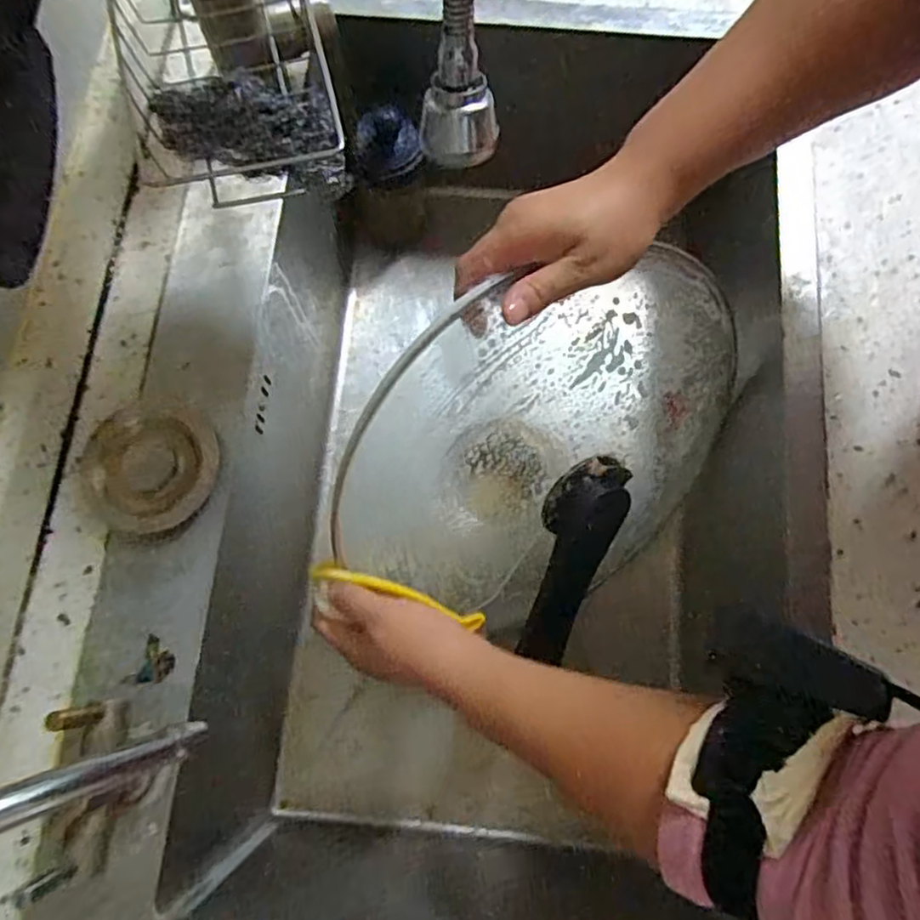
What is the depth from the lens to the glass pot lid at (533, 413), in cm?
43.5
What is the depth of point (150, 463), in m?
0.415
